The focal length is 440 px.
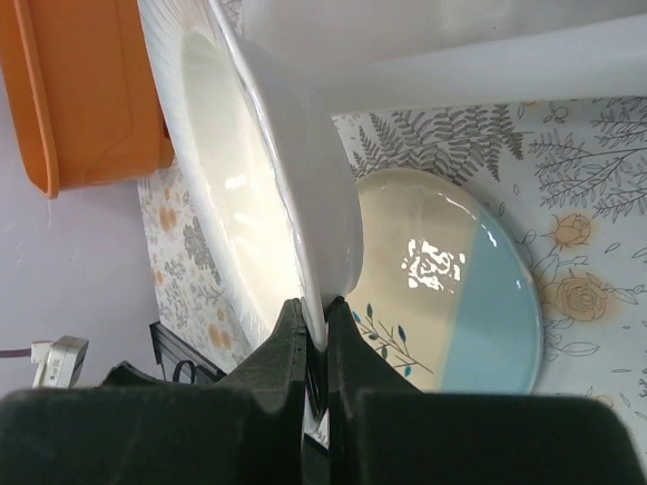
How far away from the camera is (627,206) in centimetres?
21.9

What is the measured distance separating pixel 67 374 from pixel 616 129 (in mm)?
443

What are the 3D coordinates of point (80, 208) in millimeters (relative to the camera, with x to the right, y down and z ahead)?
(-445, -62, 799)

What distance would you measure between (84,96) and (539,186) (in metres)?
0.531

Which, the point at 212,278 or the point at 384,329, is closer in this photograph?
the point at 384,329

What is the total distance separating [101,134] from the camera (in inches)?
22.22

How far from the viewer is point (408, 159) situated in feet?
1.052

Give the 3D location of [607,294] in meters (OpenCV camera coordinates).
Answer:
(0.154, 0.028, 0.234)

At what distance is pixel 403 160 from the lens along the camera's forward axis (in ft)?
1.066

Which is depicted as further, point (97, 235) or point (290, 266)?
point (97, 235)

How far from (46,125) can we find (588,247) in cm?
56.5

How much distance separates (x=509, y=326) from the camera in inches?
10.94

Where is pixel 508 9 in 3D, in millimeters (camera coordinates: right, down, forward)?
(103, -130, 244)

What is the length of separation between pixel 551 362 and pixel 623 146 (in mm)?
132

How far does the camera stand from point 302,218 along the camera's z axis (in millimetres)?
115

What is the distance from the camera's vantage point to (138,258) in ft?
2.877

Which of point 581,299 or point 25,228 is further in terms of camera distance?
point 25,228

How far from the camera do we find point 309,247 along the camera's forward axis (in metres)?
0.117

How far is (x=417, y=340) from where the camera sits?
339 mm

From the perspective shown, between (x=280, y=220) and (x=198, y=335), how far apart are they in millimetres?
583

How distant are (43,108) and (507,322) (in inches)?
21.33

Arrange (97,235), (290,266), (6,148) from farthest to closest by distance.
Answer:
(97,235), (6,148), (290,266)

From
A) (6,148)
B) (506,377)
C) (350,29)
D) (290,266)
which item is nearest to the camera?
(290,266)
